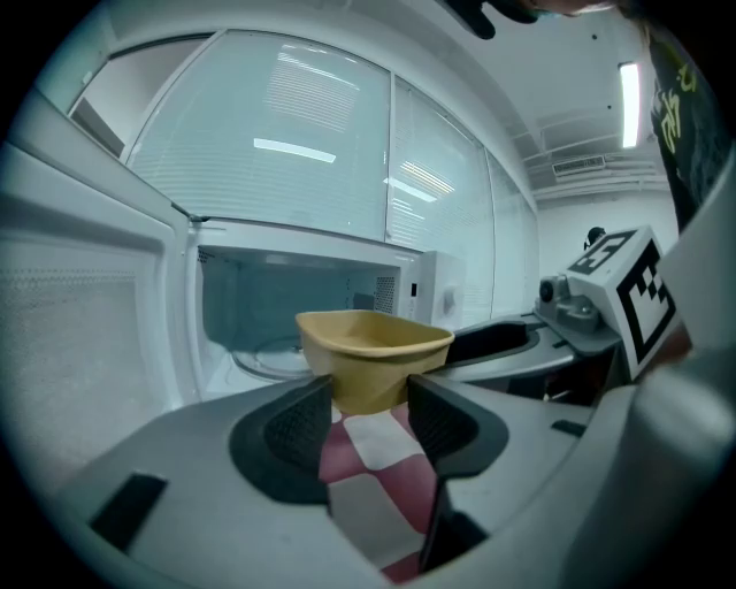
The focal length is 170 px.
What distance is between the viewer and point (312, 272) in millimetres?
465

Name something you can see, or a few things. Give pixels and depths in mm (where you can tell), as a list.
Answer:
- ceiling strip lamp [629, 105]
- microwave [301, 303]: 462 mm

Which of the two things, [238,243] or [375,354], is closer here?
[375,354]

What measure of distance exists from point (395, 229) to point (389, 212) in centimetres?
7.8

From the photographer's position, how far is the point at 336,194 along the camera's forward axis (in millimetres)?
582

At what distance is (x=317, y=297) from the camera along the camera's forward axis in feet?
1.578

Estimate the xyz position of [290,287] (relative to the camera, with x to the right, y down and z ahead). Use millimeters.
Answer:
(-210, -15, 443)

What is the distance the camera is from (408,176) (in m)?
0.734

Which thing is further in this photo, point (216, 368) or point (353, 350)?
point (216, 368)

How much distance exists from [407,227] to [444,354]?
2.400ft

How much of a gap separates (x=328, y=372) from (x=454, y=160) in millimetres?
1377

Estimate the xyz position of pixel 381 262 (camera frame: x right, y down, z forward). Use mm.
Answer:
(19, -45, 254)

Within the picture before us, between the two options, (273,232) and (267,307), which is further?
(267,307)

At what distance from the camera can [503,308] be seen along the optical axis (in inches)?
52.20

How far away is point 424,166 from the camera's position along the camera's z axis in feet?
2.570

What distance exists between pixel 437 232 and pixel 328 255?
2.606 ft

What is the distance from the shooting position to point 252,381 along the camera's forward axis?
7.64 inches

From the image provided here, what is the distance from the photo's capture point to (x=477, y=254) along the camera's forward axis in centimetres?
105.0
